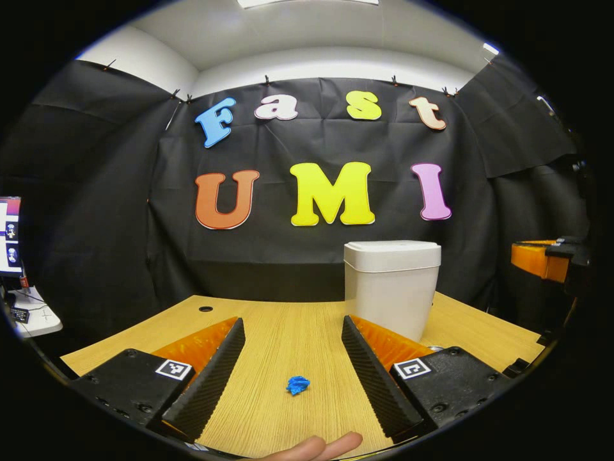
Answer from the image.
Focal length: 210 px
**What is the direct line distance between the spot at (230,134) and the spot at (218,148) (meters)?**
About 0.10 m.

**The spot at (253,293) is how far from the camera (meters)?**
About 0.74 m.

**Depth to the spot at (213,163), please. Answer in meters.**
About 0.81 m.

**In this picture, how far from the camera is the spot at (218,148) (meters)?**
About 0.82 m.

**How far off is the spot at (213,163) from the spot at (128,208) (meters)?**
About 0.45 m.

